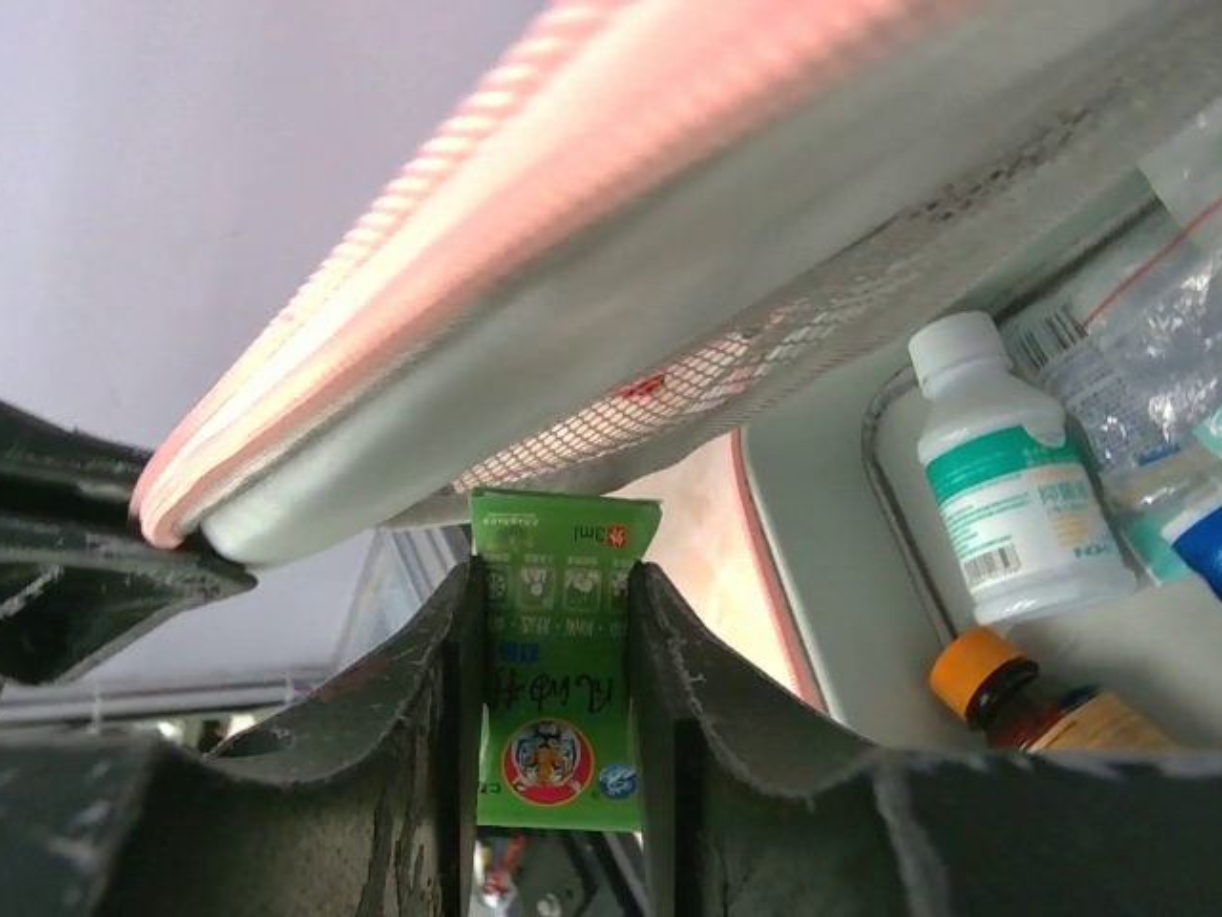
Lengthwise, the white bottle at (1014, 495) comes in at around 4.1 inches.
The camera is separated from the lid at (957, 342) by 10.9 inches.
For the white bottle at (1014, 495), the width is 1.8 inches.
